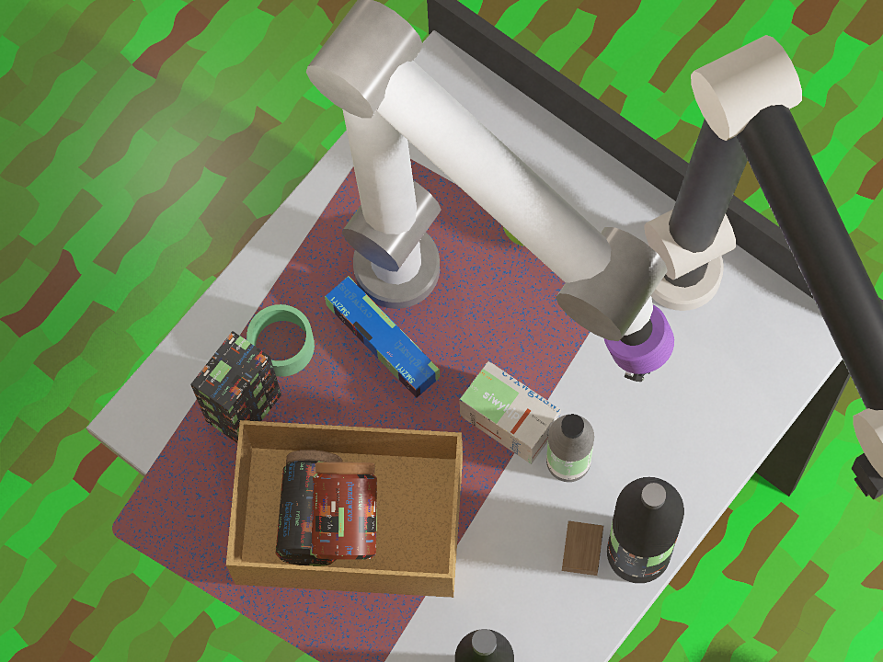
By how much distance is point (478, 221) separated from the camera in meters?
3.286

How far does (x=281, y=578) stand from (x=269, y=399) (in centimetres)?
26.0

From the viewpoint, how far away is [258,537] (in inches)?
123.57

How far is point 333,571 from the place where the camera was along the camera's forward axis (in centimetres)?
300.2

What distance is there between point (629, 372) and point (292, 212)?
2.156 feet

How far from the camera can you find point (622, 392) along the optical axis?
125.94 inches

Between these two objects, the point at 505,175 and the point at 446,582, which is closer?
the point at 505,175

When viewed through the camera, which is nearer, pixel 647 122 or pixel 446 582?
pixel 446 582

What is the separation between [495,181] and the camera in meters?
2.647

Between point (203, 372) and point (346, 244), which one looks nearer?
point (203, 372)

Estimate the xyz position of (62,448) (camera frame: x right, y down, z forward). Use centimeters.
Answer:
(-68.8, 21.3, 412.0)

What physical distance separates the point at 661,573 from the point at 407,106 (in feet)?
2.755

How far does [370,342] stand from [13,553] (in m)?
1.160

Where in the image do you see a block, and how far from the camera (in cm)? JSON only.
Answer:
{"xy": [582, 548], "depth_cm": 310.1}

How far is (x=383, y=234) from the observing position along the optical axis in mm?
3034

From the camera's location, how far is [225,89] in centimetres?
434.3

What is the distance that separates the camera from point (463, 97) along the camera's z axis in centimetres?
335.0

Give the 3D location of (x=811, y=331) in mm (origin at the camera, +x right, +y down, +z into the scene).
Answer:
(525, 1, 3222)
